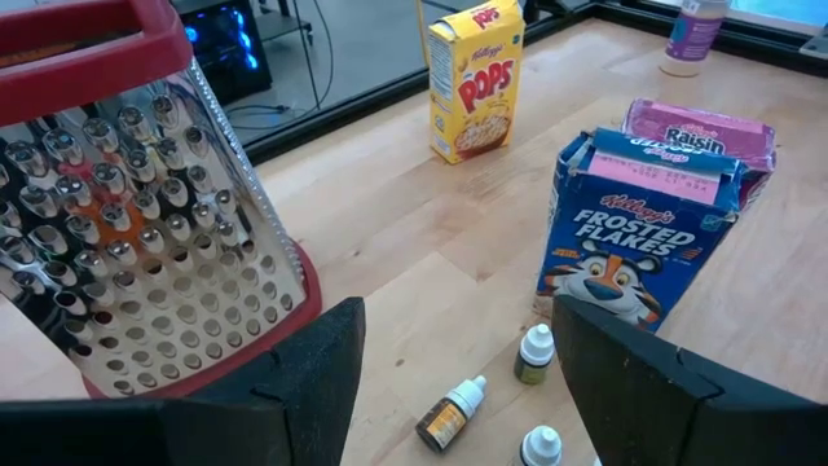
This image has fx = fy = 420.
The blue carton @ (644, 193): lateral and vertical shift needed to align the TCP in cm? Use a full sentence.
Centering the claw on the blue carton @ (644, 193) means moving it 9.2 centimetres to the right and 1.0 centimetres up.
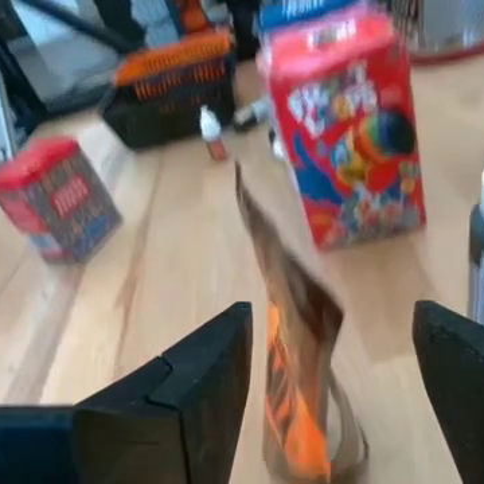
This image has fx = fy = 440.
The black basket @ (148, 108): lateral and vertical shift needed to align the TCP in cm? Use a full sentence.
Centering the claw on the black basket means moving it 15.7 centimetres to the left and 3.1 centimetres up.
